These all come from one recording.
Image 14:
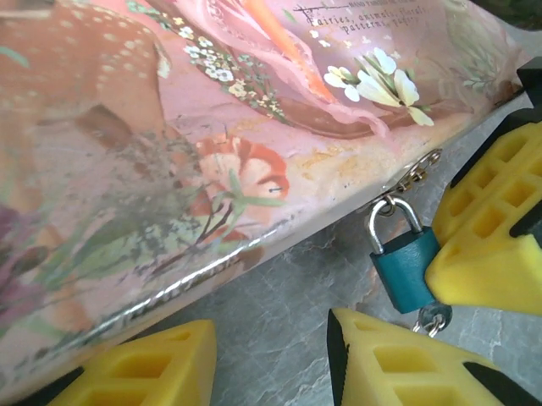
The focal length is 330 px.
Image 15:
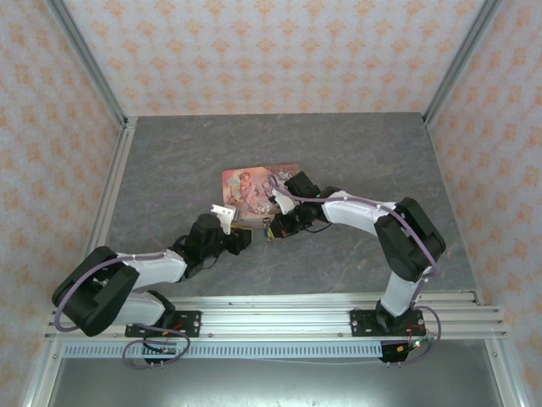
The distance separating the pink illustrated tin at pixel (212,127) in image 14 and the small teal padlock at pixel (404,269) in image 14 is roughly 8.8 centimeters.
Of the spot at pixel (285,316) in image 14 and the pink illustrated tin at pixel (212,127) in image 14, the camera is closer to the pink illustrated tin at pixel (212,127) in image 14.
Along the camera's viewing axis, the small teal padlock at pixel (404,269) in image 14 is 11.9 centimeters out.
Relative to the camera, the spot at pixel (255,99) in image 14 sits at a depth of 7.8 centimeters.
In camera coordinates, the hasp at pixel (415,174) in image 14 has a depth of 10.3 centimeters.
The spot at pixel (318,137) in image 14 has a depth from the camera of 8.0 centimeters.
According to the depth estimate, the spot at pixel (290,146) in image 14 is 7.6 centimeters from the camera.
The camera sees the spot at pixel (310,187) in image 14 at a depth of 7.3 centimeters.
